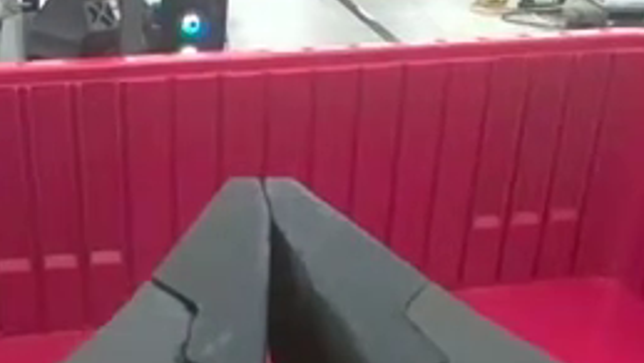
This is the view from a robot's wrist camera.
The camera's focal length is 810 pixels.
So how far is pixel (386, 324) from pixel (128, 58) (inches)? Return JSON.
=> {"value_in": 18.3}
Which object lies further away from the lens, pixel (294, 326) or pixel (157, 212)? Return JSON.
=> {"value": "pixel (157, 212)"}
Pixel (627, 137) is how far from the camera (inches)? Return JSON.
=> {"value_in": 25.2}
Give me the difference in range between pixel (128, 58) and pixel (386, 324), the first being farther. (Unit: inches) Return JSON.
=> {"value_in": 17.2}
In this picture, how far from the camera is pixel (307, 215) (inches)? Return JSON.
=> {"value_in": 3.7}
